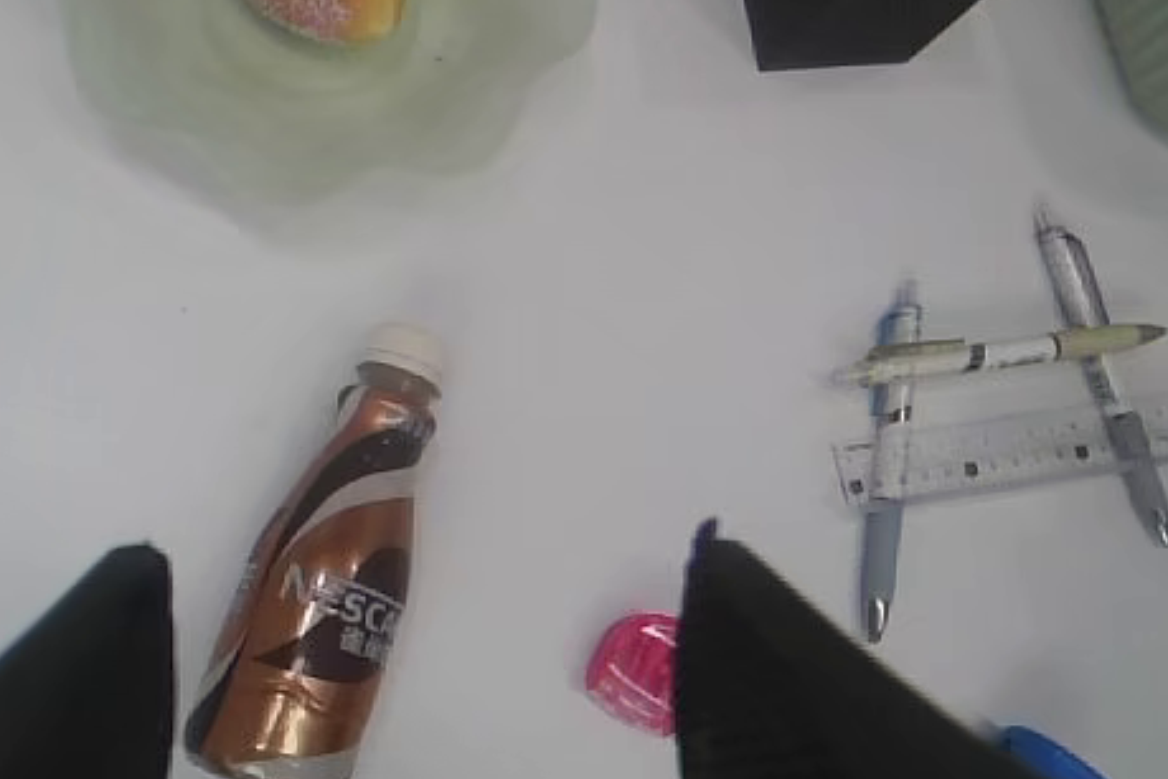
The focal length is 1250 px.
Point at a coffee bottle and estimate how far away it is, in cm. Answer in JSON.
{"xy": [328, 612], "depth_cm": 40.9}
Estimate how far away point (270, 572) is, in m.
0.419
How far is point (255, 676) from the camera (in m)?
0.404
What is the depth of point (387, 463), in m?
0.436
